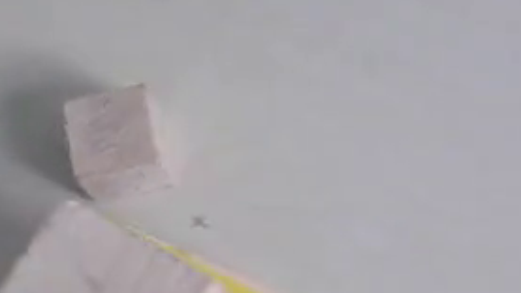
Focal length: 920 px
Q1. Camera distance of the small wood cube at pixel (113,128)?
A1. 42.0 cm.

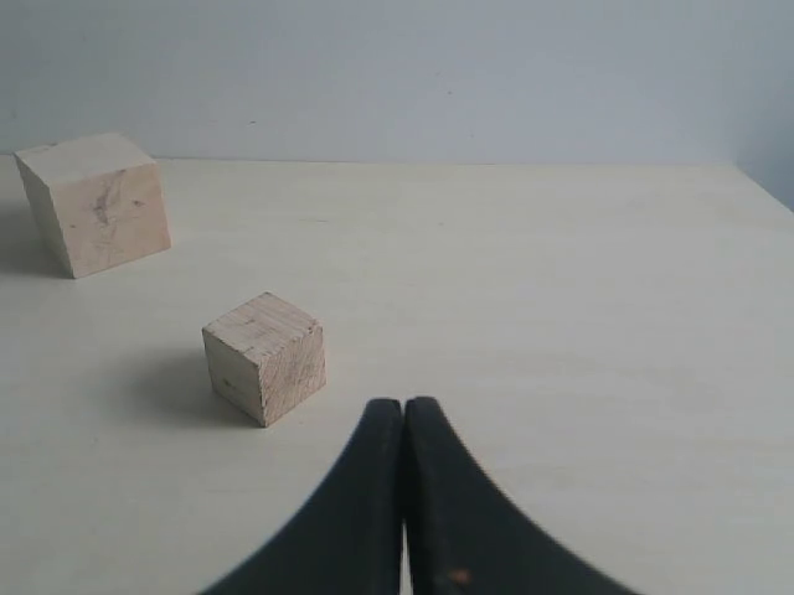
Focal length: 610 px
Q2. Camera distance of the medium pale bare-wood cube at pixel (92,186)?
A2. 45.2 cm.

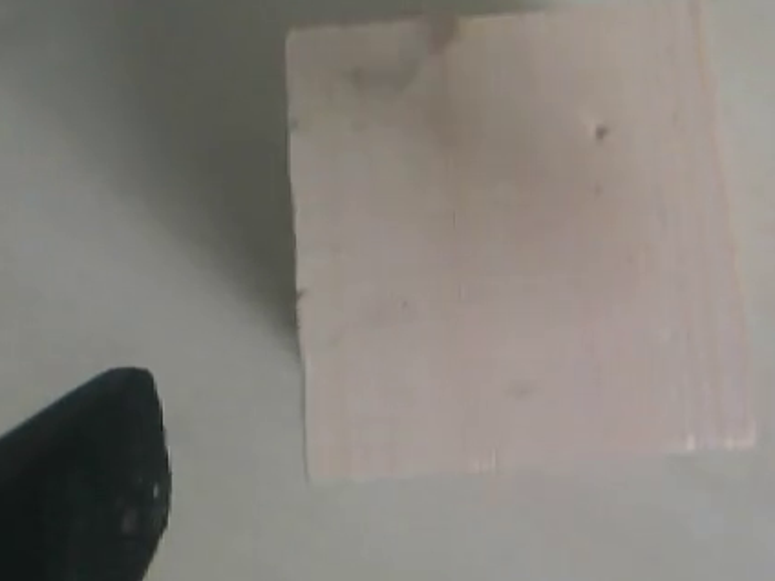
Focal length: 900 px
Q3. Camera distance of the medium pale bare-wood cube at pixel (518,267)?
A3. 17.2 cm.

